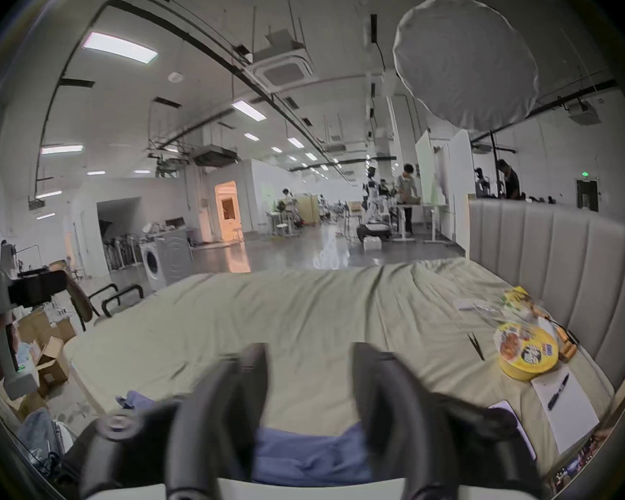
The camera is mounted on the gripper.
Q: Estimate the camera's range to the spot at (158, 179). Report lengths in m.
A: 6.00 meters.
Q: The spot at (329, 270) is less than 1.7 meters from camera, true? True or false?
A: True.
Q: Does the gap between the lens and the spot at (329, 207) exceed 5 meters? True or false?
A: True.
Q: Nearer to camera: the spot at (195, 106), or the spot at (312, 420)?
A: The spot at (312, 420).
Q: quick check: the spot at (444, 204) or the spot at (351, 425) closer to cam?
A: The spot at (351, 425).
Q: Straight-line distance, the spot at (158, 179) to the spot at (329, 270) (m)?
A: 8.11 meters.
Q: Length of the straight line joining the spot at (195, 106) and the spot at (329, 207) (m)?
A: 6.09 meters.
